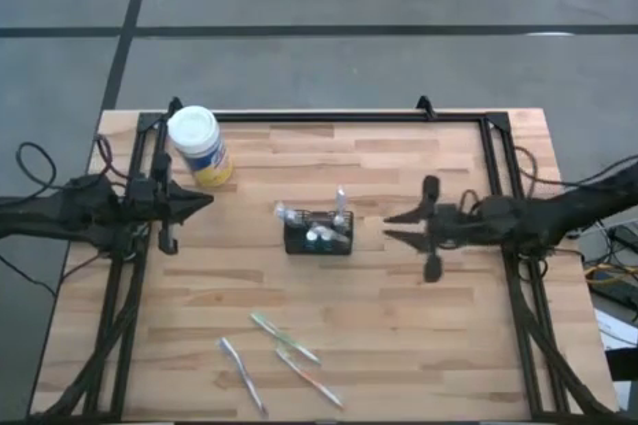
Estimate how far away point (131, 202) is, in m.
0.778
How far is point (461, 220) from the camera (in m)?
0.770
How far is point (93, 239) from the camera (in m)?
0.891
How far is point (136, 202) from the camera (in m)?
0.776
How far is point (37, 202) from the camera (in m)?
0.791
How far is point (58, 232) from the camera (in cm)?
88.8
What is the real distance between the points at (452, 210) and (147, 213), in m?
0.518
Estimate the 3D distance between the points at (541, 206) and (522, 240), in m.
0.072
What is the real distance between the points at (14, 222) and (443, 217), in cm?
82.3
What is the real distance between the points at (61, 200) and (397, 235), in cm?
60.8
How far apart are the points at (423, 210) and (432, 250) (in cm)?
7.3
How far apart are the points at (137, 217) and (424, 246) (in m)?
0.513
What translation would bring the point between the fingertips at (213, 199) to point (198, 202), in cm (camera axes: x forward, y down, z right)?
-1.4, 0.4, -2.5
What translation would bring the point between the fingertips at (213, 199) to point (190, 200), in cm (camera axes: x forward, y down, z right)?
0.5, 0.3, -4.5
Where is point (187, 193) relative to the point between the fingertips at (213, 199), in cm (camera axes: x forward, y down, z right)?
-1.3, -1.1, -4.5
